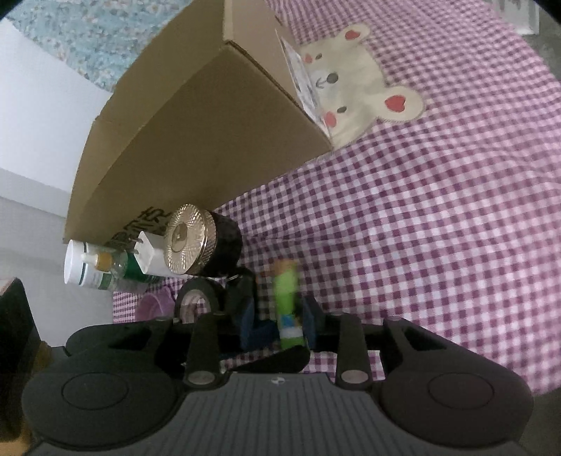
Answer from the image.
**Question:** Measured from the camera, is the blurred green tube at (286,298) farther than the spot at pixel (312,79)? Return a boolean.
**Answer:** False

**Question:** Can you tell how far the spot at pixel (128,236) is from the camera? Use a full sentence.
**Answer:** Along the camera's viewing axis, the spot at pixel (128,236) is 25.7cm out.

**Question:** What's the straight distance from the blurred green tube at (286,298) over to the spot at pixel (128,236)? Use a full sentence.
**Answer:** The distance from the blurred green tube at (286,298) to the spot at pixel (128,236) is 19.9cm.

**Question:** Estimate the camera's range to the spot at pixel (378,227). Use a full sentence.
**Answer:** The z-distance from the camera to the spot at pixel (378,227) is 15.1cm.

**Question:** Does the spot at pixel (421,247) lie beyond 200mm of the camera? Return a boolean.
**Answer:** False

